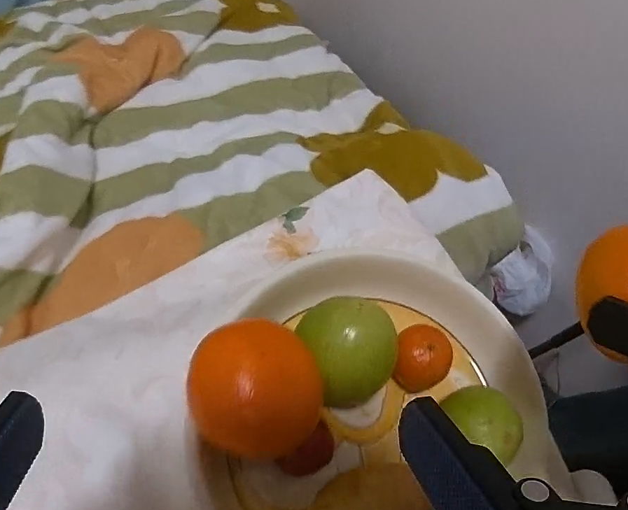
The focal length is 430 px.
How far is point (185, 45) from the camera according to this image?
68.4 centimetres

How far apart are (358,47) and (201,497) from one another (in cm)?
98.2

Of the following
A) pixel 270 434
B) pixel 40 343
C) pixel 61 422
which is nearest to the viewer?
pixel 270 434

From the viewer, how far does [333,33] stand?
3.180ft

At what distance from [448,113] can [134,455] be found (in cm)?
80.7

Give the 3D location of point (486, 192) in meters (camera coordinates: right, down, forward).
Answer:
(0.214, -0.076, 0.497)

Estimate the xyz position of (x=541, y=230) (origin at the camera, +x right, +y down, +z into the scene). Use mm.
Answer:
(417, -47, 703)

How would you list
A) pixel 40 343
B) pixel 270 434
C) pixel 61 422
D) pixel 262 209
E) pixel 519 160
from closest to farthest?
pixel 270 434
pixel 61 422
pixel 40 343
pixel 262 209
pixel 519 160

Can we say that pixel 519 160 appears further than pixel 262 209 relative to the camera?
Yes

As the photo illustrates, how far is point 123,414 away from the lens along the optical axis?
0.194 m

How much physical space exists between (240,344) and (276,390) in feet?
0.073

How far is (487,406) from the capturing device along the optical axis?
0.191m

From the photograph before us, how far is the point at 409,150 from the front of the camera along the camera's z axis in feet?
1.647

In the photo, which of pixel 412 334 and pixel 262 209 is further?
pixel 262 209

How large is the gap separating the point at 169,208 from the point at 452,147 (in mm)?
355

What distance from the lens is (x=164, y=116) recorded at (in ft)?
1.976

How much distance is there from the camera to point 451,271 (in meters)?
0.285

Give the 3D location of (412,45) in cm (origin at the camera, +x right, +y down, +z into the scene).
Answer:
(21.9, -42.5, 80.1)

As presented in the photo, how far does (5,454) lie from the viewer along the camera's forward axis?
0.068 meters

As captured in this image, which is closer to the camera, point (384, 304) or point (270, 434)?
point (270, 434)

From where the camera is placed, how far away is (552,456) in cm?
22.5

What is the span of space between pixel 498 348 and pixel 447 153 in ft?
1.064

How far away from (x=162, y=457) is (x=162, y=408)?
0.026 m
